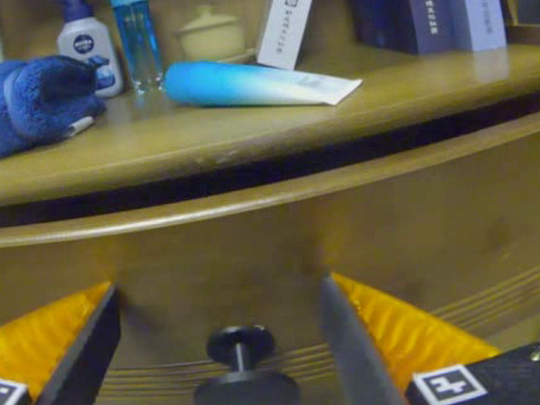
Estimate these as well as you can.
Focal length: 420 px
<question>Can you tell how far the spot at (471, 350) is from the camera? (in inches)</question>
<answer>Roughly 3.9 in from the viewpoint.</answer>
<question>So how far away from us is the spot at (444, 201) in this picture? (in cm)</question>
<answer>I'd estimate 15.6 cm.</answer>
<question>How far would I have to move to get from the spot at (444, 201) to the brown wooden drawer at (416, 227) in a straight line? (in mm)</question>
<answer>Approximately 16 mm.</answer>
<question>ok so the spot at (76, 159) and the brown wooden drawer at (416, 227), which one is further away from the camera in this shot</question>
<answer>The spot at (76, 159) lies farther out.</answer>
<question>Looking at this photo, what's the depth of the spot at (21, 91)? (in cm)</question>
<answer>Maybe 20.8 cm.</answer>
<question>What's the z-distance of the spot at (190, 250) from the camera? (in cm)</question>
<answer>The camera is 14.8 cm from the spot at (190, 250).</answer>
